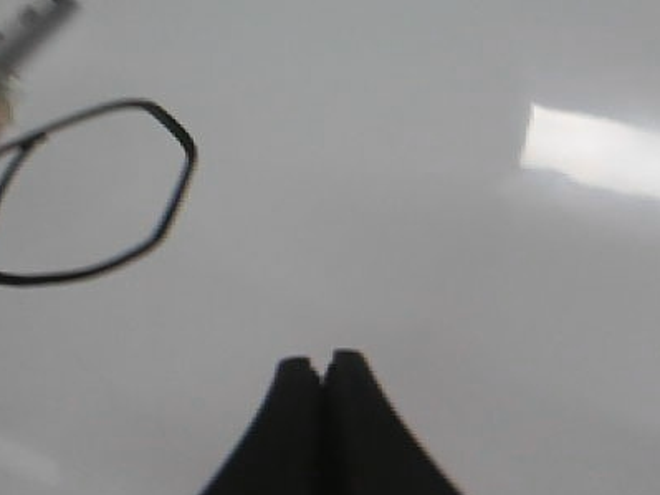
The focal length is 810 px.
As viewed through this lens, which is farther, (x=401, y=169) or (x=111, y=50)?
(x=111, y=50)

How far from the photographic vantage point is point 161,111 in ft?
0.908

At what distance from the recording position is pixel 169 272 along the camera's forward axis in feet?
0.848

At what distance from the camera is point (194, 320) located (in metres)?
0.252

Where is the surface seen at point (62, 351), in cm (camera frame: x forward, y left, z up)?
(25.6, 8.3, -3.2)

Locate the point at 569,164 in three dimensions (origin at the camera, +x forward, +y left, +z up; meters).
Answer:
(0.244, -0.073, 0.025)

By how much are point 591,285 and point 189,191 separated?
12.9 centimetres

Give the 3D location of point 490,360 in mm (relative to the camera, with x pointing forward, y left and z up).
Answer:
(231, -45, -31)

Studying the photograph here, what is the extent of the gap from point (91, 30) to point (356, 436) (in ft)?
0.803

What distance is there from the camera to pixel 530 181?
0.245 m

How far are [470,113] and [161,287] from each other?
0.113 metres

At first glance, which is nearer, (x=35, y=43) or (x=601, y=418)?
(x=601, y=418)

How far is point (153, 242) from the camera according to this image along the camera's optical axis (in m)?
0.263

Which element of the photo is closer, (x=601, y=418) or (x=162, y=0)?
(x=601, y=418)

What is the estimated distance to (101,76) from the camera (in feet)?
0.940

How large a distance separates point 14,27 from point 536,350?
20.3cm

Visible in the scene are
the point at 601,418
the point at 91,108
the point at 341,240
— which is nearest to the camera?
the point at 601,418

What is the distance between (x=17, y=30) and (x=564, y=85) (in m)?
0.186

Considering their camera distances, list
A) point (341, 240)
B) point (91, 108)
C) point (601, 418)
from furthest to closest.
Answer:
point (91, 108) > point (341, 240) > point (601, 418)

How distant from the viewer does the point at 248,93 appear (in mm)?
274

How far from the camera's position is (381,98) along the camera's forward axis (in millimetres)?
264

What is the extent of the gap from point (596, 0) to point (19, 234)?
205mm

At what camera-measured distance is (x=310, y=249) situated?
25.2 centimetres
